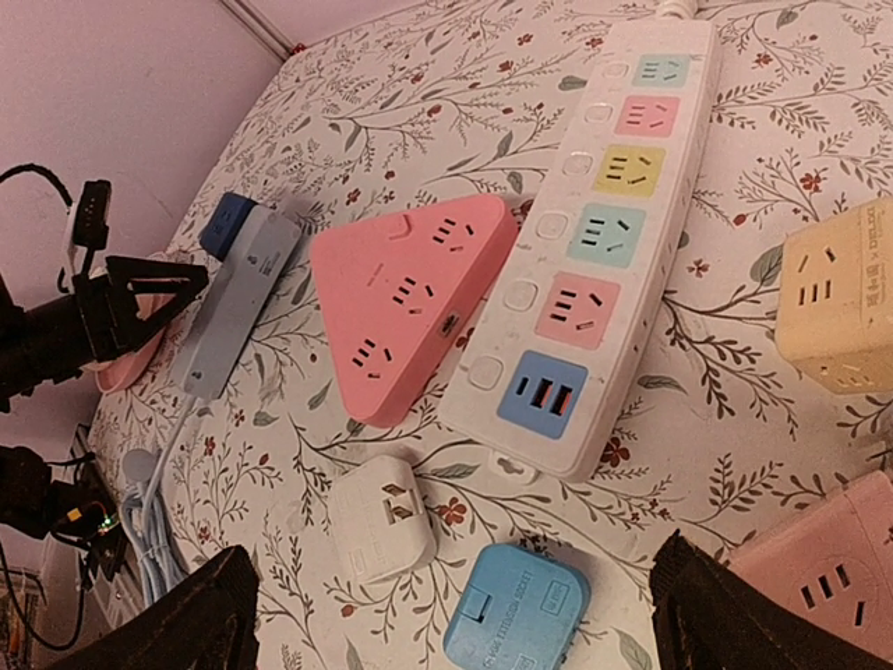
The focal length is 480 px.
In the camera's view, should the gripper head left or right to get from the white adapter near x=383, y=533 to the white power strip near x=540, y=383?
right
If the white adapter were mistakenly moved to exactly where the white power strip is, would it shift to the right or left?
right
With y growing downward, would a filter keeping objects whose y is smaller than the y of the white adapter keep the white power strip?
yes
